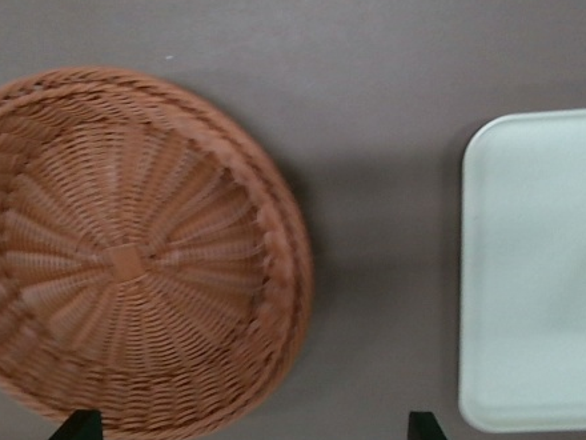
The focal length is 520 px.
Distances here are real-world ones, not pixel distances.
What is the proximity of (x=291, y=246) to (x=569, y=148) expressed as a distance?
0.217 m

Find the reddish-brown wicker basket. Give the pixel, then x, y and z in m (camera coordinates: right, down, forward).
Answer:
(116,252), at (-0.143, 0.027, 0.421)

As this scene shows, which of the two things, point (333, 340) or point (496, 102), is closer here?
point (496, 102)

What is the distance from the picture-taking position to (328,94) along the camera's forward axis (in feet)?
1.266

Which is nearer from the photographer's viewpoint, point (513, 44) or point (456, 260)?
point (513, 44)

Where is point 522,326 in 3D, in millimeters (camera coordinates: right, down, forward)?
(189, 87, 417)

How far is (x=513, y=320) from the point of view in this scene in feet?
1.367

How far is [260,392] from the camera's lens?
0.392m

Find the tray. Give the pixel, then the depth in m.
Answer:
(549, 284), 0.406 m

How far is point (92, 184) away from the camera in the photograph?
40.6cm

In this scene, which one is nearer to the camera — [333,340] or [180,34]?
[180,34]

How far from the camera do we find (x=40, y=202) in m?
0.413

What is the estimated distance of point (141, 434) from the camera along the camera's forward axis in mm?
413

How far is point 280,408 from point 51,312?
0.710ft

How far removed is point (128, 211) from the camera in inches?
16.15

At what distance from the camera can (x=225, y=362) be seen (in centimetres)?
43.0

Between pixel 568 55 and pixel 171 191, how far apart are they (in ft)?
0.996

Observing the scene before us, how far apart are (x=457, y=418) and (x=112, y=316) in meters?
0.313

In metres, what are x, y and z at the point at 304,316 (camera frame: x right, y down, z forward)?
(0.008, 0.071, 0.375)
